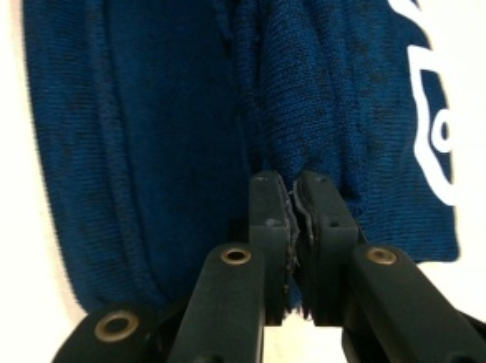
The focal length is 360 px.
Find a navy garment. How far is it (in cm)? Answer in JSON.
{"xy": [209, 80], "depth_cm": 17.4}
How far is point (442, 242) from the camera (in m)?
0.168
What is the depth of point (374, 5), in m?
0.162
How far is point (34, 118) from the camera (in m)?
0.146
